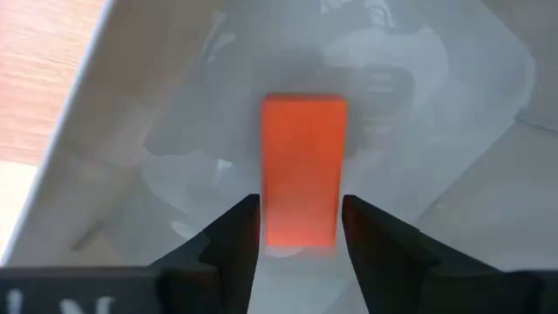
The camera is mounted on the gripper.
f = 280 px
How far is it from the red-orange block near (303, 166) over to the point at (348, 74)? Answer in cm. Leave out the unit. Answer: 4.5
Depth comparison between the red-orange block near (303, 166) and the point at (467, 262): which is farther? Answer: red-orange block near (303, 166)
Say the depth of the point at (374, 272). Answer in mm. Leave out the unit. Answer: 76
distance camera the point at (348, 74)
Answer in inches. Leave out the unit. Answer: 4.5
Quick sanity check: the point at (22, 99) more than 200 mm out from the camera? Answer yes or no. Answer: No.
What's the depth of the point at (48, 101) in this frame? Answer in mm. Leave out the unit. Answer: 117
